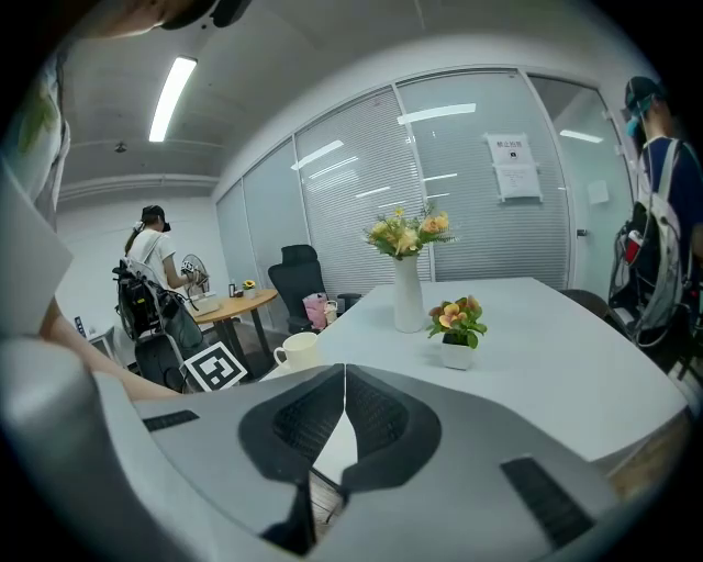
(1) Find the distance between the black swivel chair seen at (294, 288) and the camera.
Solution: Seen from the camera, the black swivel chair seen at (294, 288) lies at a depth of 51.1 in.
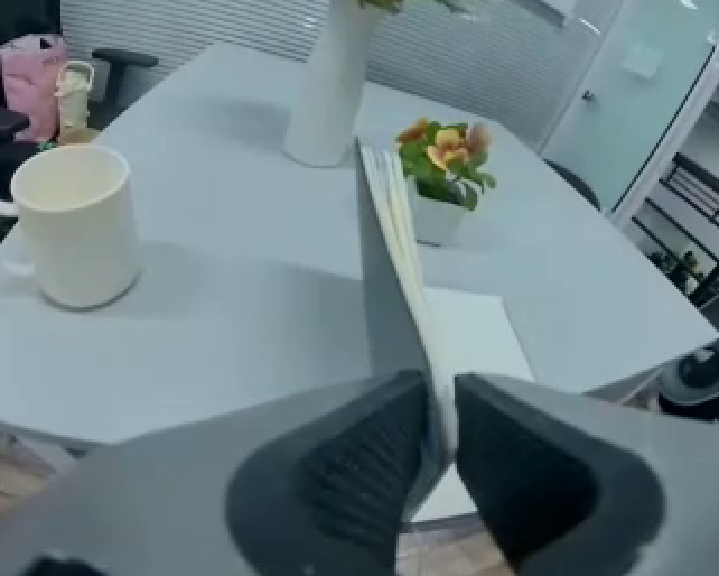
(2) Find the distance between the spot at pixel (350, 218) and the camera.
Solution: Seen from the camera, the spot at pixel (350, 218) lies at a depth of 16.0 in.
